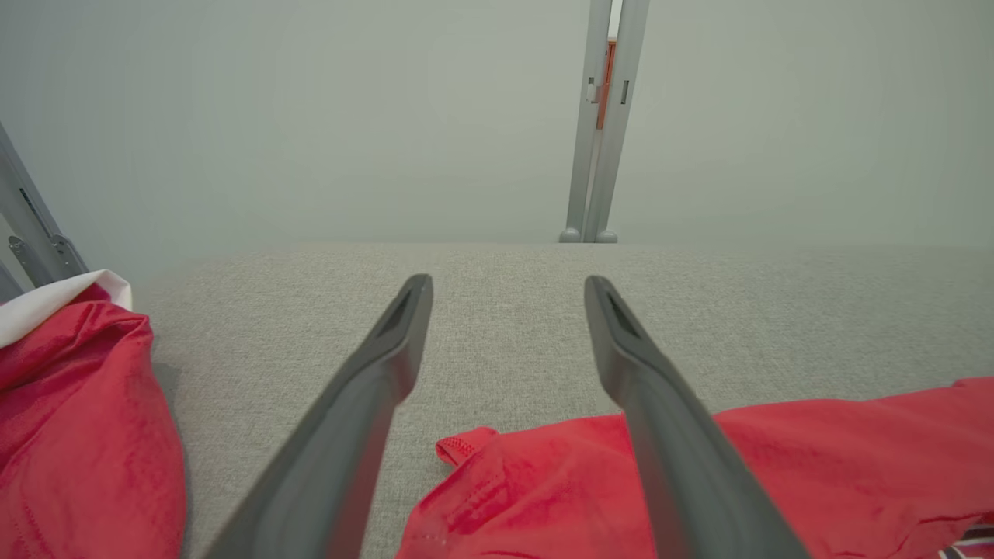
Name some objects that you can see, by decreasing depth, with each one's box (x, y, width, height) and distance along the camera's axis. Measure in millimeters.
metal frame post: [582, 0, 67, 243]; 594 mm
metal frame post: [560, 0, 52, 242]; 593 mm
red fabric bag: [398, 378, 596, 181]; 169 mm

